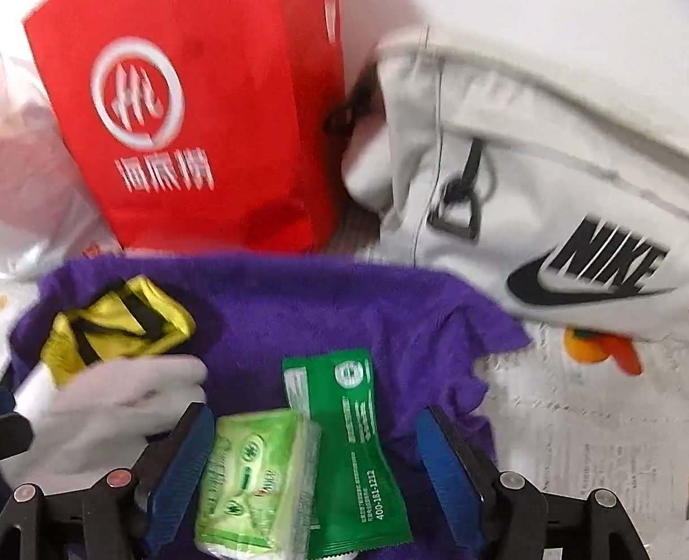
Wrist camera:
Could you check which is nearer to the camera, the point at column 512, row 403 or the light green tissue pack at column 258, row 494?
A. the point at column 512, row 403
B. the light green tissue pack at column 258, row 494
B
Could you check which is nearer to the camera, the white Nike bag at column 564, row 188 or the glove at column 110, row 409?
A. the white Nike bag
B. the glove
B
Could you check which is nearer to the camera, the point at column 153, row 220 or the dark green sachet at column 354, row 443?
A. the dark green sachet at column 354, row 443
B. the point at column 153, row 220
A
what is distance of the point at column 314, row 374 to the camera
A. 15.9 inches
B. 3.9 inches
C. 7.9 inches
C
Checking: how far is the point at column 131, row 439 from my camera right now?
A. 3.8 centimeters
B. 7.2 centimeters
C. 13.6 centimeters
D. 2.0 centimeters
C
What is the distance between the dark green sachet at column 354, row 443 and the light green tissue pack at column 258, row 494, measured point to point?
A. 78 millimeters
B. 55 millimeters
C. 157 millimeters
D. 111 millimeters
B
